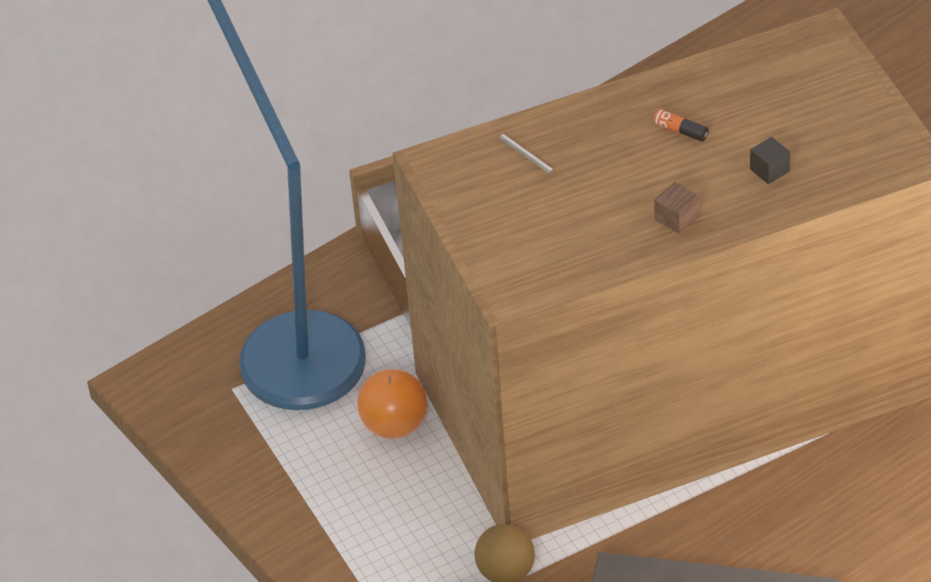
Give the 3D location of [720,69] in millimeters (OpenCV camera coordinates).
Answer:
(239, -208, 2942)

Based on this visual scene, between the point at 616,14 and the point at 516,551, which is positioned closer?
the point at 516,551

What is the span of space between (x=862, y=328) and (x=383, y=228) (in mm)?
506

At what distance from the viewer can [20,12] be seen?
4861mm

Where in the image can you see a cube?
[769, 160]

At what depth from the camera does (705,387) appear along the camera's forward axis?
2.913 m

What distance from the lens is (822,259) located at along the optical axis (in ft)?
9.346

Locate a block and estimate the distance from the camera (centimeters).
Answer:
(676, 207), 278.5 centimeters

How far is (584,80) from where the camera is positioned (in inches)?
184.51

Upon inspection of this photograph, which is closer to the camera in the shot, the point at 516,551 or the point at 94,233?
the point at 516,551

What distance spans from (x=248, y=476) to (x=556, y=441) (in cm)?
33.7

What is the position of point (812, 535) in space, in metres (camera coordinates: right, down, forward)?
(0.327, 0.230, 2.956)

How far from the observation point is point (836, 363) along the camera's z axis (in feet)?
9.730

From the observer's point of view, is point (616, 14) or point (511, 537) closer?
point (511, 537)

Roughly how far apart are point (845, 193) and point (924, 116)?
528 millimetres

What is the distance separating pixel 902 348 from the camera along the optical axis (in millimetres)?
2990

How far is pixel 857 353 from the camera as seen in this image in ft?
9.737

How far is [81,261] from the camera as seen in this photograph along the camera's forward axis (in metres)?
4.494

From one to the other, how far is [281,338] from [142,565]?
1.056m
